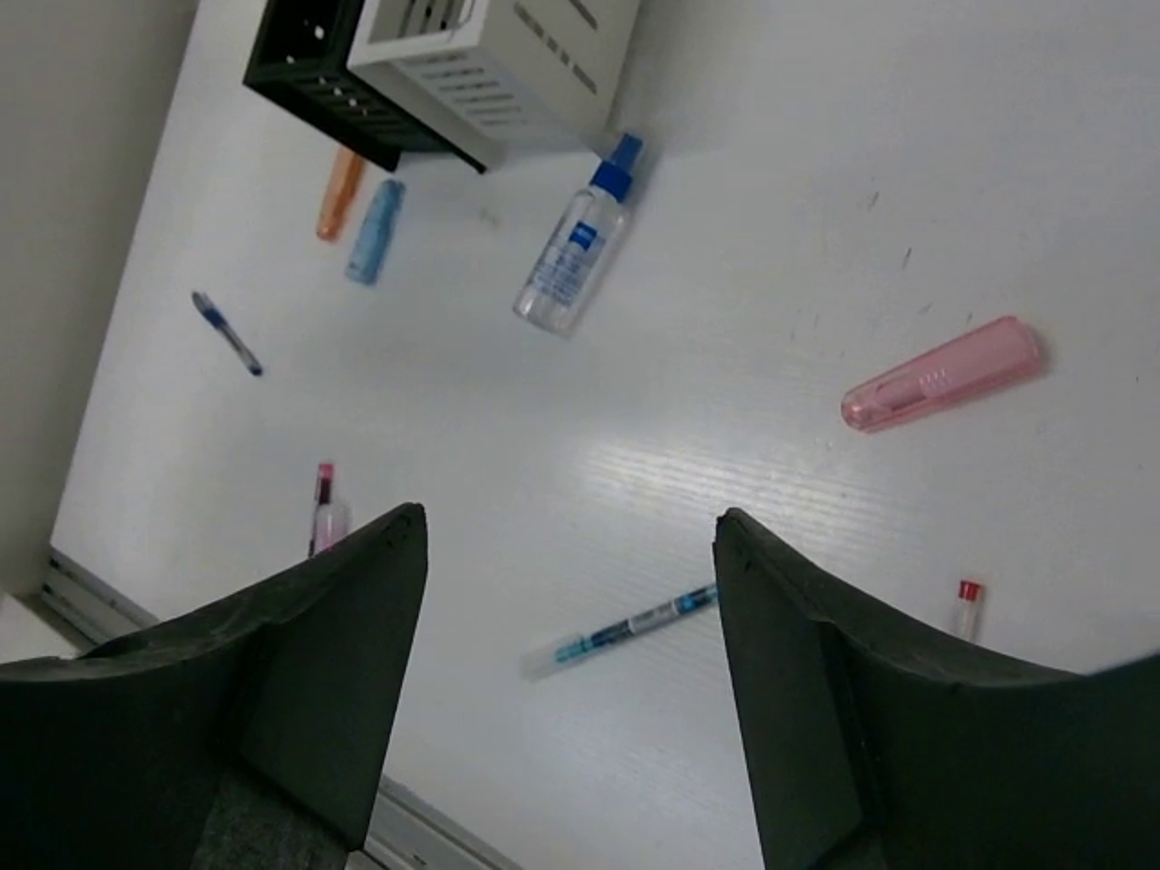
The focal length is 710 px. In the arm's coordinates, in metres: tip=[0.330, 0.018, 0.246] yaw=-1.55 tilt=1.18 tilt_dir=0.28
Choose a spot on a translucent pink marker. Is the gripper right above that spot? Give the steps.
Translucent pink marker: pixel (997, 354)
Going straight down, the gripper lands at: (835, 566)
Offset right in the image ≈ 0.079 m
Offset up in the image ≈ 0.088 m
Image right, in the arm's axes = (cos(yaw), sin(yaw)) = (cos(-1.55), sin(-1.55)) = (0.021, -1.000)
Image up, in the arm's axes = (-sin(yaw), cos(yaw)) = (1.000, 0.021)
Move = offset right · image right + offset up · image up = 0.079 · (0.021, -1.000) + 0.088 · (1.000, 0.021) = (0.090, -0.077) m
Target = tip + move = (0.330, 0.018) + (0.090, -0.077) = (0.420, -0.059) m
Length of the move = √(0.090² + (-0.077)²) = 0.118 m
Lined up (within 0.02 m)? 0.118 ≥ 0.02, so no
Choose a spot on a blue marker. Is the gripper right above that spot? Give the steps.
Blue marker: pixel (566, 653)
Going straight down, the gripper lands at: (835, 566)
Offset right in the image ≈ -0.153 m
Offset up in the image ≈ -0.046 m
Image right, in the arm's axes = (cos(yaw), sin(yaw)) = (cos(-1.55), sin(-1.55)) = (0.021, -1.000)
Image up, in the arm's axes = (-sin(yaw), cos(yaw)) = (1.000, 0.021)
Move = offset right · image right + offset up · image up = -0.153 · (0.021, -1.000) + (-0.046) · (1.000, 0.021) = (-0.049, 0.152) m
Target = tip + move = (0.330, 0.018) + (-0.049, 0.152) = (0.281, 0.170) m
Length of the move = √((-0.049)² + 0.152²) = 0.160 m
Lined up (within 0.02 m)? 0.160 ≥ 0.02, so no
